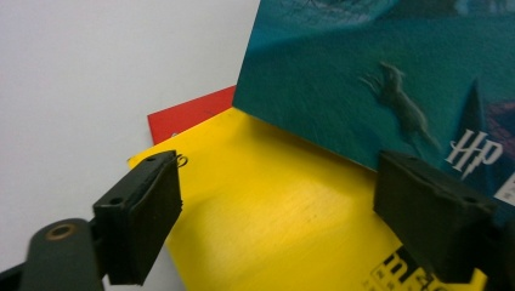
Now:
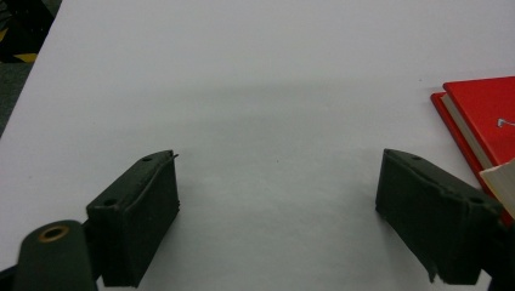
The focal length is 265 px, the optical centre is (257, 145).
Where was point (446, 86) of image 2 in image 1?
[149, 117]
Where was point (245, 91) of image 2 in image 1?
[9, 158]
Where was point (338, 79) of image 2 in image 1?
[87, 129]
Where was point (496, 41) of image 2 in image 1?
[217, 68]
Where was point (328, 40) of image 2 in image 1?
[89, 99]
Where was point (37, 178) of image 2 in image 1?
out of view
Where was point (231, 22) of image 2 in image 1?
[13, 102]
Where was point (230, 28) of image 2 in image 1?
[10, 108]
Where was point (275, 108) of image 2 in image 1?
[30, 165]
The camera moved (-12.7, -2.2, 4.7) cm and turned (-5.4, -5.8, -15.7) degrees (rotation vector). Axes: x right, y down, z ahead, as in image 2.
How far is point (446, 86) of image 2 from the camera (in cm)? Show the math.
In image 1: (149, 117)
Lens distortion: small
Without the rotation = (149, 117) rotated by (5.4, 5.8, 15.7) degrees = (192, 69)
Shift in x = 192 − 446 = -254 px
Pixels from centre = 192 − 257 = -65 px
Depth = (focal length × move right − pixels from centre × move ahead) / shift = (265 × (-12.7) − (-65) × 4.7) / (-254) = (-3365.5 − (-305.5)) / (-254) = -3060 / (-254) = 12.0 cm
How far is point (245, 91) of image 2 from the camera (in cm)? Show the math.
In image 1: (9, 158)
Lens distortion: small
Without the rotation = (9, 158) rotated by (5.4, 5.8, 15.7) degrees = (61, 74)
Shift in x = 61 − 245 = -184 px
Pixels from centre = 61 − 257 = -196 px
Depth = (focal length × move right − pixels from centre × move ahead) / shift = (265 × (-12.7) − (-196) × 4.7) / (-184) = (-3365.5 − (-921.2)) / (-184) = -2444.3 / (-184) = 13.3 cm
